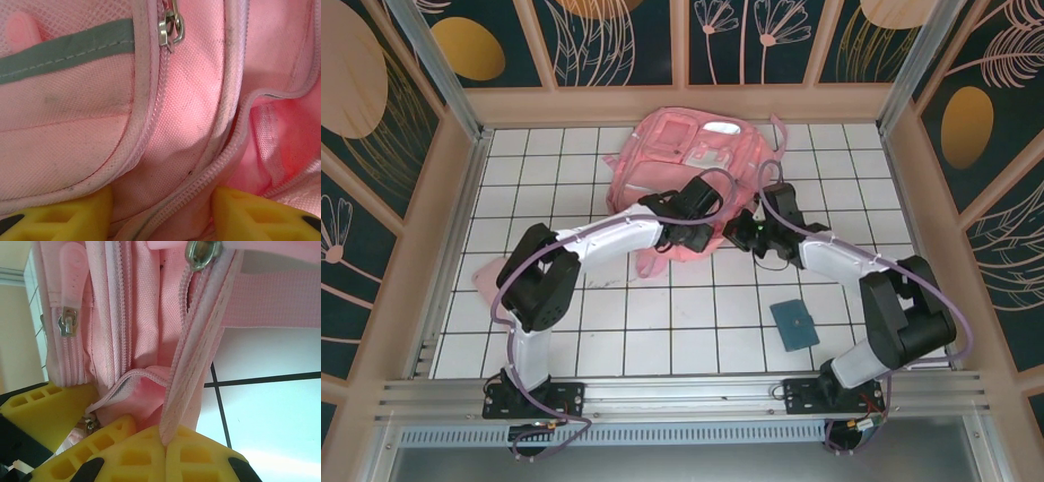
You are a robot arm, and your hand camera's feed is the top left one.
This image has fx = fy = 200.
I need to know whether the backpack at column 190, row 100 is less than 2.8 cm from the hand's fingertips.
No.
